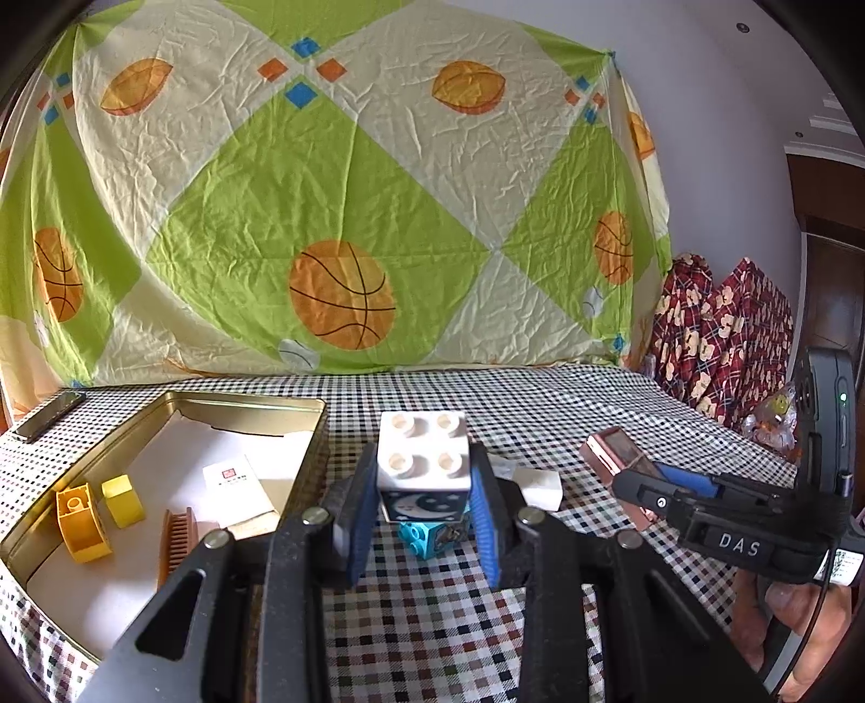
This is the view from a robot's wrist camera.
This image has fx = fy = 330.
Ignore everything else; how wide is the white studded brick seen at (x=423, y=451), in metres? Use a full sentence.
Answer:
A grasp on the white studded brick seen at (x=423, y=451) requires a jaw opening of about 0.030 m.
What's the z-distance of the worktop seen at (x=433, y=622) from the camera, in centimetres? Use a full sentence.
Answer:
The camera sees the worktop seen at (x=433, y=622) at a depth of 14.6 cm.
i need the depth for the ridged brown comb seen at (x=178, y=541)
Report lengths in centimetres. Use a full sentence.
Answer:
The ridged brown comb seen at (x=178, y=541) appears at a camera distance of 14.7 cm.
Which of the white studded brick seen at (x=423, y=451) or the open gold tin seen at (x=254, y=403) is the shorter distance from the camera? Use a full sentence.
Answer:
Of the white studded brick seen at (x=423, y=451) and the open gold tin seen at (x=254, y=403), the shallower in depth is the white studded brick.
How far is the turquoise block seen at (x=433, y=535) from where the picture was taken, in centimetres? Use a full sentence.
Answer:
Along the camera's viewing axis, the turquoise block seen at (x=433, y=535) is 18.9 cm out.
